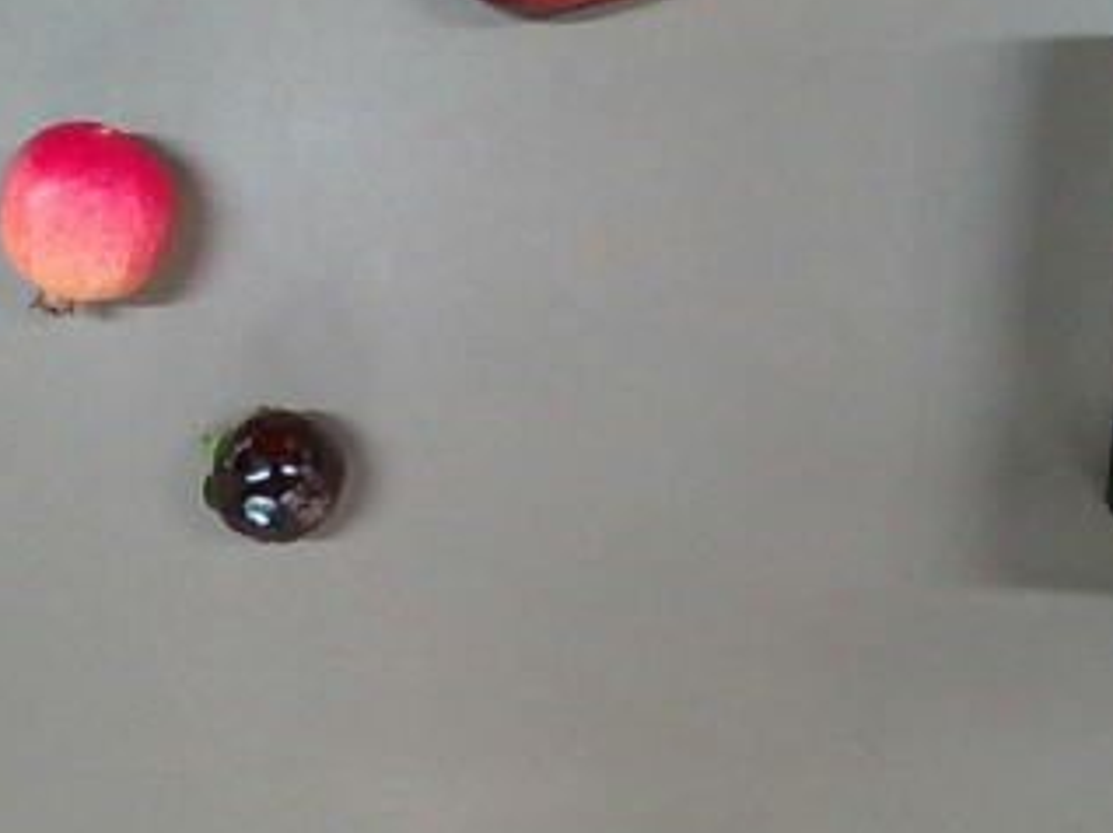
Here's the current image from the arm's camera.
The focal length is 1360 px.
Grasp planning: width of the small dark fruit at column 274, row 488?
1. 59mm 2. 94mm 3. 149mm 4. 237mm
1
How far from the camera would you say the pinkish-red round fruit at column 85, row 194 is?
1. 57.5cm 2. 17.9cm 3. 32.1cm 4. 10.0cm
1
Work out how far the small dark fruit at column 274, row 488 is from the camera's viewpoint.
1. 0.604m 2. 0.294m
1
